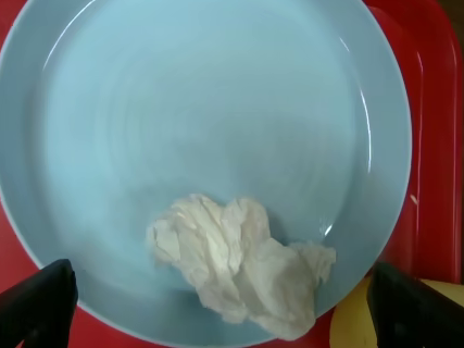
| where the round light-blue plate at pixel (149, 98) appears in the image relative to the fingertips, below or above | Above |
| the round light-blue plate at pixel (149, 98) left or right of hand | Left |
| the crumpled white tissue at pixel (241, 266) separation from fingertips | 4 cm |
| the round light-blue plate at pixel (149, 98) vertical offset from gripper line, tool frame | 2 cm up |
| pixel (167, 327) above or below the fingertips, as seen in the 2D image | Below |
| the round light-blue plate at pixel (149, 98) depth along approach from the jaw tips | 9 cm |
